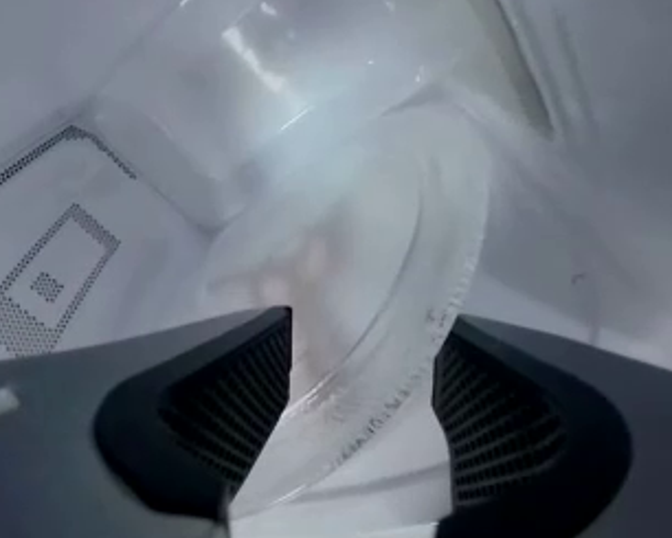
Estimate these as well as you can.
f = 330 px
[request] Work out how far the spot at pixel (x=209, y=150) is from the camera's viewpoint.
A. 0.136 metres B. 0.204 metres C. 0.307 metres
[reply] C
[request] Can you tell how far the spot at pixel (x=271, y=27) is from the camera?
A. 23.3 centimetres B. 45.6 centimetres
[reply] A
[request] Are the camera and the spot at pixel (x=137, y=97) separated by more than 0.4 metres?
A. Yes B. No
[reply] B
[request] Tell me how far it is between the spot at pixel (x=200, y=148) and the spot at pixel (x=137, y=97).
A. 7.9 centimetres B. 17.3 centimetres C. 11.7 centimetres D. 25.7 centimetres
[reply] A
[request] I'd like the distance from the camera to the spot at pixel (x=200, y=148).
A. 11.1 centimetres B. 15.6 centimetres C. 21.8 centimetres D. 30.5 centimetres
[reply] D
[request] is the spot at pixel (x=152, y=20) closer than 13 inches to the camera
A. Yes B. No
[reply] A
